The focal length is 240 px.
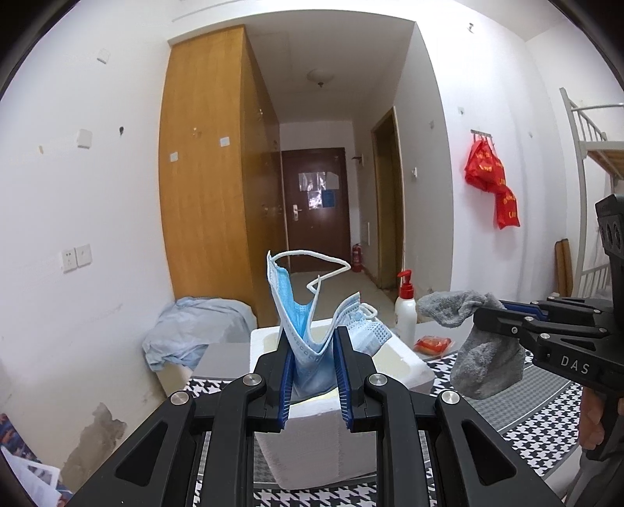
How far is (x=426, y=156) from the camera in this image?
1473 mm

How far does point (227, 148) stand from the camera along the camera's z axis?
1235 millimetres

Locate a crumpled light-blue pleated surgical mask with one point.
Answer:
(308, 332)

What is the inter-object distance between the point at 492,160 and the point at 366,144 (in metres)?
2.120

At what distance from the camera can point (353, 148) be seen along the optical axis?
357.5 centimetres

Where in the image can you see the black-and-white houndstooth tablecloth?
(546, 425)

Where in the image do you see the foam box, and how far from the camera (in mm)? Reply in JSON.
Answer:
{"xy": [413, 374], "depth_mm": 205}

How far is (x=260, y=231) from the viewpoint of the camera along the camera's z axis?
181.7 cm

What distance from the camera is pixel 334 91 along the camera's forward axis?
2.346m

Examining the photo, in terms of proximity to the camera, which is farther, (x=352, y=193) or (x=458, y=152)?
(x=352, y=193)

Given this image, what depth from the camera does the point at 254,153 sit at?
63.60 inches

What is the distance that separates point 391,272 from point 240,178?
220.6 centimetres

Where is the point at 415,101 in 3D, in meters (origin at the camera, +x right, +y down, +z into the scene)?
(0.790, -1.317, 1.391)

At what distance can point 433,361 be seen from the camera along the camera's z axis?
1.455 ft

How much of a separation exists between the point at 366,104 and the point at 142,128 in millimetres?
2682

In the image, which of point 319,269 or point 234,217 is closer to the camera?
point 234,217

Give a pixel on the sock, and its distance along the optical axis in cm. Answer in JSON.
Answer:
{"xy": [476, 343], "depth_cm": 14.7}

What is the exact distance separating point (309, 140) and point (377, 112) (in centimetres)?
152.7

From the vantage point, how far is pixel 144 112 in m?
0.951

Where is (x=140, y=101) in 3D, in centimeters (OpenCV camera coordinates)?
(-104.5, -102.6, 88.3)
